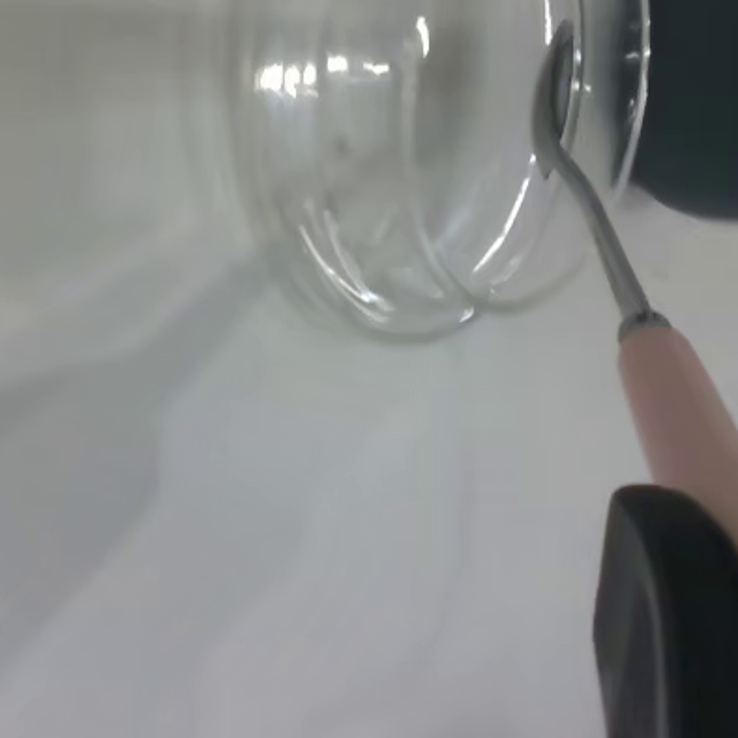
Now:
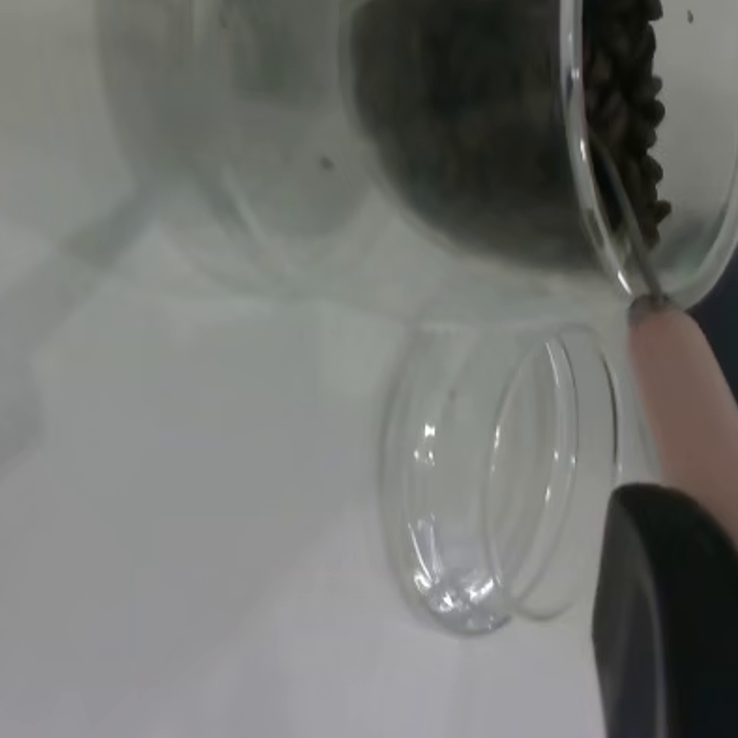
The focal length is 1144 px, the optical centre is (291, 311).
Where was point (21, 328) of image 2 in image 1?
out of view
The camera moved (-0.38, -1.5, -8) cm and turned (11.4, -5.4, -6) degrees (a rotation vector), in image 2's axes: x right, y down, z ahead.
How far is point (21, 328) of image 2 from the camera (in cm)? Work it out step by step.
In image 1: out of view, so can't triangulate
Depth ≈ 19.1 cm
